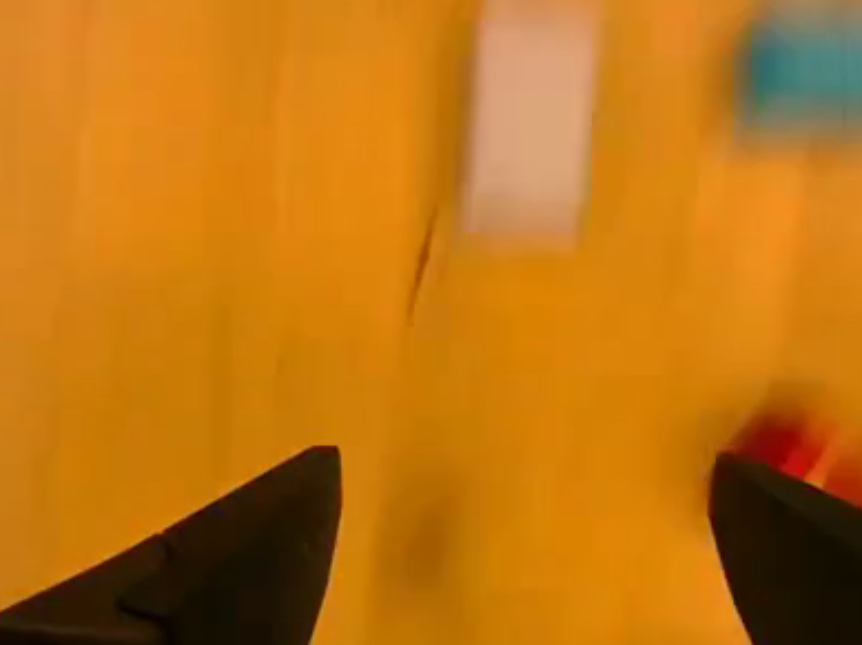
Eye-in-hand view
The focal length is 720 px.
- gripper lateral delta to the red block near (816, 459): Right 111 millimeters
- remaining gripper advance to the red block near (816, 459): 119 millimeters
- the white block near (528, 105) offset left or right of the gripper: Right 10 millimeters
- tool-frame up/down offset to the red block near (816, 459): Down 60 millimeters
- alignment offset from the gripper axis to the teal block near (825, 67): Right 118 millimeters / up 65 millimeters
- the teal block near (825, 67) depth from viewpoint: 248 millimeters
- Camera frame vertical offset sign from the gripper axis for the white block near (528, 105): Up
